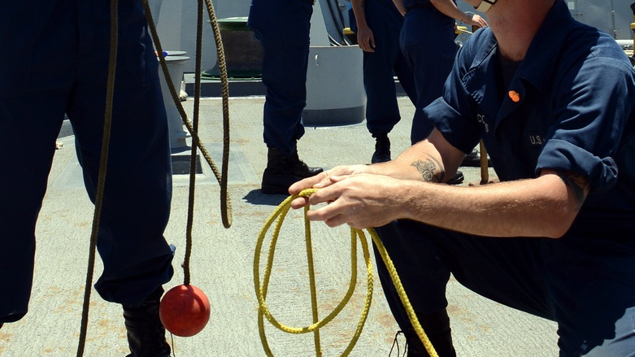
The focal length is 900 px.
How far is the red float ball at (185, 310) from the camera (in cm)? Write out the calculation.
Edges: (184, 284), (184, 337)
True size ≈ 12.2 cm
Size in the image = 337 - 284 = 53 px
Depth = focal length × true size / size in the image = 900 × 12.2 / 53 = 207.2 cm
